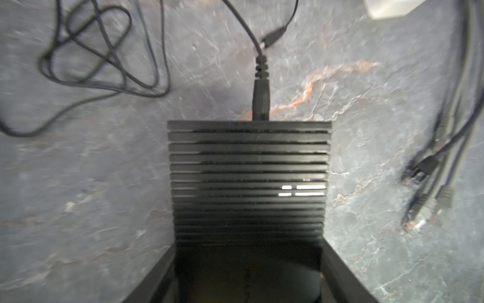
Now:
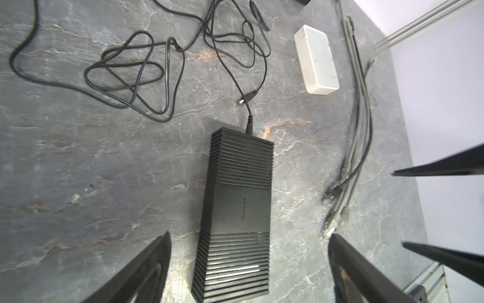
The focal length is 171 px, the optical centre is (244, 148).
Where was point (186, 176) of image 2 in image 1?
hidden
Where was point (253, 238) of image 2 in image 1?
hidden
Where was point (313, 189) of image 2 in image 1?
[388, 164]
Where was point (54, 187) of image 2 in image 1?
[44, 197]
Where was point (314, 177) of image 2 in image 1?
[388, 147]
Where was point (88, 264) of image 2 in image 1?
[95, 278]
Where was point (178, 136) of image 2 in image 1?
[180, 115]
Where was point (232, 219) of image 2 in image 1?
hidden
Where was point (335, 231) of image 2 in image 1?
[427, 223]
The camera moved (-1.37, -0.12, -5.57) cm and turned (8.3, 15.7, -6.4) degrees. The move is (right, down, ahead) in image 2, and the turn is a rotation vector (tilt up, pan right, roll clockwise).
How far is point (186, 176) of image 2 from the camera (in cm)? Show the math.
Same point in image 1: hidden, so can't triangulate
Estimated depth ≈ 16.4 cm
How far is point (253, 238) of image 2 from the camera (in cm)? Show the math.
Same point in image 1: hidden, so can't triangulate
Estimated depth ≈ 16.3 cm
